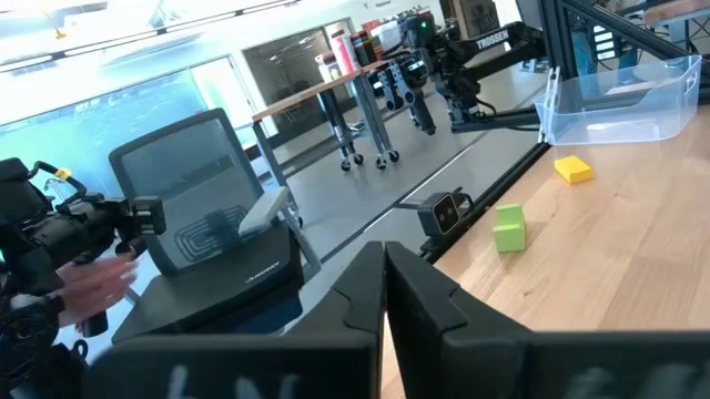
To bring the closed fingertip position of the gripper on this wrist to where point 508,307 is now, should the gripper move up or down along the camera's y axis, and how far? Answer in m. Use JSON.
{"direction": "down", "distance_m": 0.086}

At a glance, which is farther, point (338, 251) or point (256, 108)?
point (256, 108)

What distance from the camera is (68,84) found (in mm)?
3199

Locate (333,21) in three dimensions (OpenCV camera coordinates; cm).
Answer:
(-22.9, -205.3, 416.1)

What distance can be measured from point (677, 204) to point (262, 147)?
306.1 cm

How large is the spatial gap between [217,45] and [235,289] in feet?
11.589

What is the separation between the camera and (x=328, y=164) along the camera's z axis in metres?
4.391

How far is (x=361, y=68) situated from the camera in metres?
3.449

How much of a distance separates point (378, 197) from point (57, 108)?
9.579 ft

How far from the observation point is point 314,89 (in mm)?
3479

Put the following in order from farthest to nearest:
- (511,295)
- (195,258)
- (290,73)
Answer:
(290,73) > (195,258) > (511,295)

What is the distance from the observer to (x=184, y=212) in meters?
1.051

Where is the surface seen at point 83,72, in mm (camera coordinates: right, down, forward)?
(-2458, -1148, 3243)

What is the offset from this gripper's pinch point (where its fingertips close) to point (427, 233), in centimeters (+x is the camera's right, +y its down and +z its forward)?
(9.1, 2.9, 38.3)

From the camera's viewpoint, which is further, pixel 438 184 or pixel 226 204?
pixel 438 184

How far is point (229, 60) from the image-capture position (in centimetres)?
374.5

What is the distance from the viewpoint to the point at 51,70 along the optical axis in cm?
314.8

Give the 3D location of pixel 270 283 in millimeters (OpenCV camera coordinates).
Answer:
(-203, 208, 882)

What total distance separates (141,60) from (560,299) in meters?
4.072

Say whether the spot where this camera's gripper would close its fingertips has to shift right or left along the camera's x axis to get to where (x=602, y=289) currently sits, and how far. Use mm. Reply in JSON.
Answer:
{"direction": "right", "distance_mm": 212}

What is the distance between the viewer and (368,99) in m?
3.700

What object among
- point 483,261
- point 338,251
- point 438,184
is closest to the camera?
point 483,261

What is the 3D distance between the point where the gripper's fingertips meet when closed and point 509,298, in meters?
0.294

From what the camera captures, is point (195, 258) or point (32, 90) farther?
point (32, 90)

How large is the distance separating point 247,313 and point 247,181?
422 mm

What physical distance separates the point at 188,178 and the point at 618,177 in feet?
3.364

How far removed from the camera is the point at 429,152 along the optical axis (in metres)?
3.527
